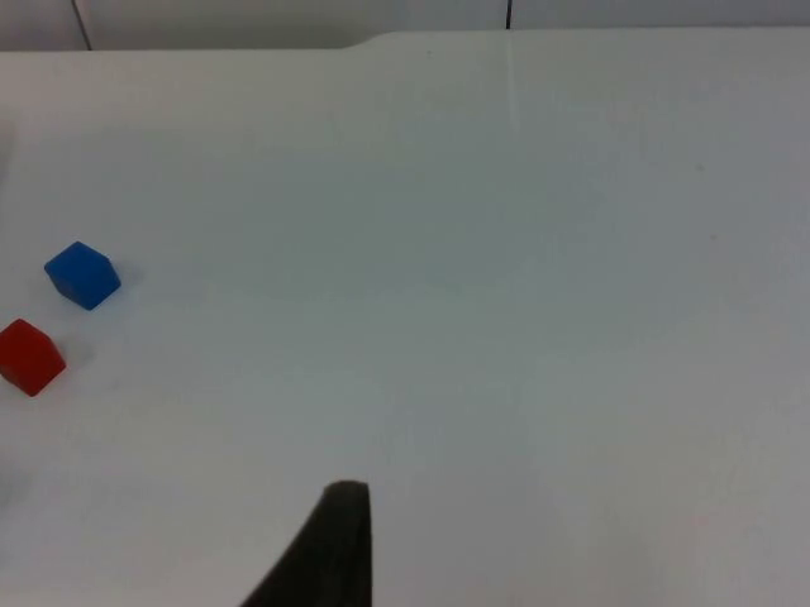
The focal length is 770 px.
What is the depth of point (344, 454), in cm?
44.0
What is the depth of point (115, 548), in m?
0.407
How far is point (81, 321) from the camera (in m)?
0.508
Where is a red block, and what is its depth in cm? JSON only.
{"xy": [32, 361], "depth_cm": 46.2}
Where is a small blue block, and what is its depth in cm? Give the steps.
Position in the image: (82, 275)
Edge pixels: (64, 251), (103, 299)
Span in pixels = √((103 − 64)² + (299 − 251)²) = 62 px
Physical span ≈ 3.9 cm
Depth = focal length × physical span ÷ span in pixels = 770 × 3.9 ÷ 62 = 48.4 cm
